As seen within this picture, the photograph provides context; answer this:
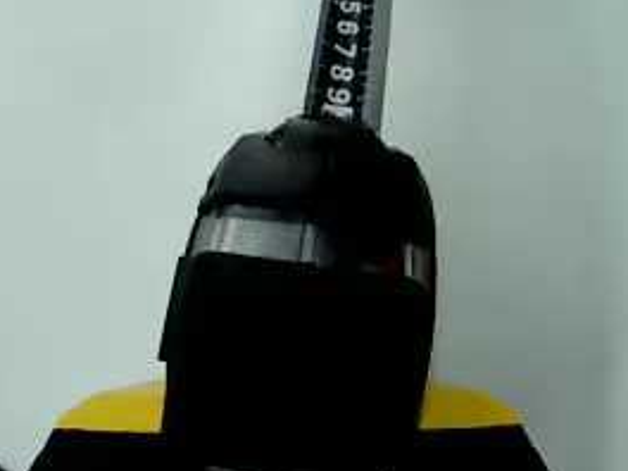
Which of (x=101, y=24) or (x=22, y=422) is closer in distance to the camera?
(x=22, y=422)

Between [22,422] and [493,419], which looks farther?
[22,422]

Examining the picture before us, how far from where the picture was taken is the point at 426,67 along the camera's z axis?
191 millimetres

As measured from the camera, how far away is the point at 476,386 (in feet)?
0.514

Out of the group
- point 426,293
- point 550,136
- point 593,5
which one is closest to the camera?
point 426,293

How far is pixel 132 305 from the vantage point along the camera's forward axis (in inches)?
6.40

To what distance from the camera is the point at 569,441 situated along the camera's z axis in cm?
15.0

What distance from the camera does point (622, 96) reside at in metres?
0.189

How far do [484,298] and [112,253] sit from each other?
12.8 centimetres

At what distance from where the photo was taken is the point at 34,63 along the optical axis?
19.0 centimetres

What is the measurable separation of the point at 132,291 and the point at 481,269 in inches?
4.69

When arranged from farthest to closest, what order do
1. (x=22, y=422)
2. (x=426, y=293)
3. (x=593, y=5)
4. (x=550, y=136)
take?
(x=593, y=5)
(x=550, y=136)
(x=22, y=422)
(x=426, y=293)

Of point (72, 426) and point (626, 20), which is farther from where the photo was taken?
point (626, 20)

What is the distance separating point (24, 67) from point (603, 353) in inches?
10.35

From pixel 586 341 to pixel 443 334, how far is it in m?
0.055

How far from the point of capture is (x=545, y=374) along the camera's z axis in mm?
157

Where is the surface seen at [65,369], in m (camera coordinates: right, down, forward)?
(-0.084, 0.050, 0.156)

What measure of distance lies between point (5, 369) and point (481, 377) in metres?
0.164

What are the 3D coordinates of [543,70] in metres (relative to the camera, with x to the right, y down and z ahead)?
(0.100, -0.067, 0.192)

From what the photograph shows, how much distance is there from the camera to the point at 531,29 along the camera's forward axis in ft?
0.650

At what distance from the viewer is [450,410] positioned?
0.311ft

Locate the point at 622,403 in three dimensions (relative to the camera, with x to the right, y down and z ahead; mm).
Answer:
(110, 67, 153)

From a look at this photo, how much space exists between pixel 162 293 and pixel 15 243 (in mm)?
63
